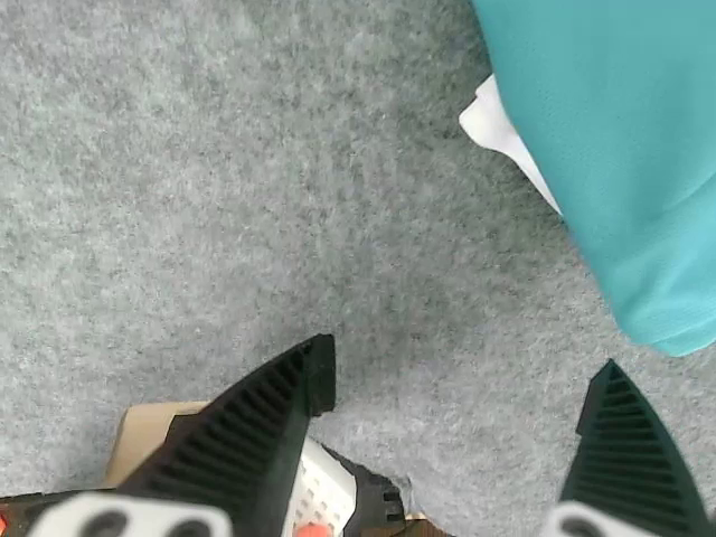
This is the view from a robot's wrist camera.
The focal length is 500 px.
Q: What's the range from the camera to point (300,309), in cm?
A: About 22.3 centimetres.
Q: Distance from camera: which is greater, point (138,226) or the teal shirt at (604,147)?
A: Point (138,226).
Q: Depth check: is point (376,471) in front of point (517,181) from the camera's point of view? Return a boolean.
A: False
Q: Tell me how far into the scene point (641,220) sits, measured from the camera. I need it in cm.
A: About 13.3 centimetres.
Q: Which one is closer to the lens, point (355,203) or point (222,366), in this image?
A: Point (355,203).
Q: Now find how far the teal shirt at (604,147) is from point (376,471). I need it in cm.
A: About 20.2 centimetres.
